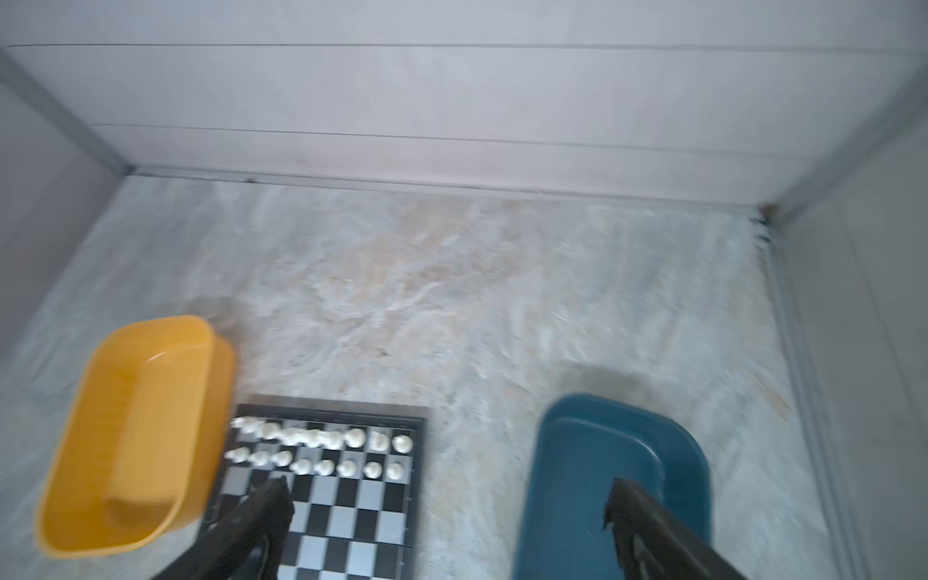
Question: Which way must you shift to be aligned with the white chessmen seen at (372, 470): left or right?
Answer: Left.

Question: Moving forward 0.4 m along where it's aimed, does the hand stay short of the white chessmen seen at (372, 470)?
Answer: No.

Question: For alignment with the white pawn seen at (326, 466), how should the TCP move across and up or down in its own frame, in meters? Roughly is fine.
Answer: Left by 0.14 m and down by 0.23 m.

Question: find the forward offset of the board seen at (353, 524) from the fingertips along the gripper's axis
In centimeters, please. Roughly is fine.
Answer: ~16 cm.

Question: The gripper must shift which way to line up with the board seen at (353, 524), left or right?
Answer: Left.

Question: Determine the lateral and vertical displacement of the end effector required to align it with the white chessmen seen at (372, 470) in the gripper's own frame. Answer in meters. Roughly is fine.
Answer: Left by 0.08 m and down by 0.23 m.

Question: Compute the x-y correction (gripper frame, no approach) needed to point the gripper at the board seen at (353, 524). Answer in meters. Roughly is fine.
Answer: Left by 0.10 m and down by 0.27 m.

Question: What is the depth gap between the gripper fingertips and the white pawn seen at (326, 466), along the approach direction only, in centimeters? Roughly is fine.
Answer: ~21 cm.

